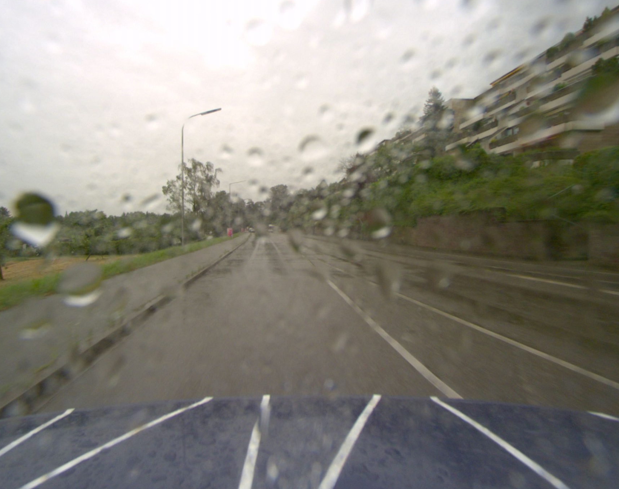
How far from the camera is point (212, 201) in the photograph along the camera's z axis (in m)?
53.9

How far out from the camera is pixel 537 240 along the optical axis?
44.0 ft

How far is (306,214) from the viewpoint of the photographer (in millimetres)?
78381

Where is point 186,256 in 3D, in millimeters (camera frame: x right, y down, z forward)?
(-6926, 657, 17472)

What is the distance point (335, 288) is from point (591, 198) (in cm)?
1141

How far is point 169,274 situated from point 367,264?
7918mm

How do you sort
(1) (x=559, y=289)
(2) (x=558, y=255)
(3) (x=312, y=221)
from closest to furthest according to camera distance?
1. (1) (x=559, y=289)
2. (2) (x=558, y=255)
3. (3) (x=312, y=221)

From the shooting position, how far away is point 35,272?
2504 cm

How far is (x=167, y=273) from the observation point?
10930mm

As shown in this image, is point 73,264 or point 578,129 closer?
point 578,129

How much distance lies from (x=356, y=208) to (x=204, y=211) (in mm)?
28239

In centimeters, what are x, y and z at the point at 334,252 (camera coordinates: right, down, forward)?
(142, 45, 2126)

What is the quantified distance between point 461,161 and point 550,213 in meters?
5.55

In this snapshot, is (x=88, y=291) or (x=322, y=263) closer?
(x=88, y=291)

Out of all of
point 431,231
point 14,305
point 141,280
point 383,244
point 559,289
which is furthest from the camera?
point 383,244

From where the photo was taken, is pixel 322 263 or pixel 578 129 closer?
pixel 322 263

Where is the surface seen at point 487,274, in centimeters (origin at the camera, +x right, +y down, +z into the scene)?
(549, 91, 1122)

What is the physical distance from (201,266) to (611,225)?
1378cm

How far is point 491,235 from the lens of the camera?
51.4 feet

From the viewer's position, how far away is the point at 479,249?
16.3 metres

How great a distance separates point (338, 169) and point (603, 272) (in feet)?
114

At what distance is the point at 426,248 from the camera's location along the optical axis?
2107cm

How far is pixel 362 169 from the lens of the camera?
4189 cm
